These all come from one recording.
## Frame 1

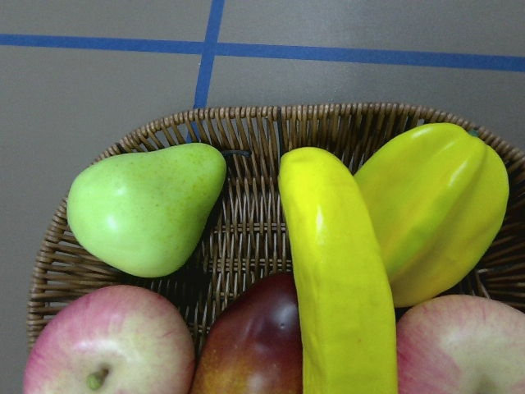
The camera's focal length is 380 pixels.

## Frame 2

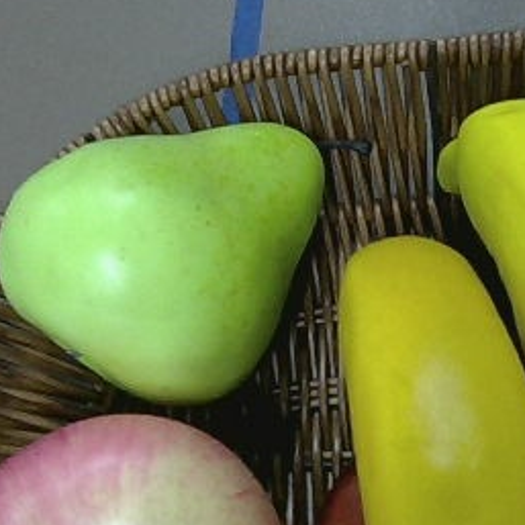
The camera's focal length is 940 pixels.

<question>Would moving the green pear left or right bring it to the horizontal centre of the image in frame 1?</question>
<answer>right</answer>
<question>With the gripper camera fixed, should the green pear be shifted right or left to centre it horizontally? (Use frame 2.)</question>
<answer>right</answer>
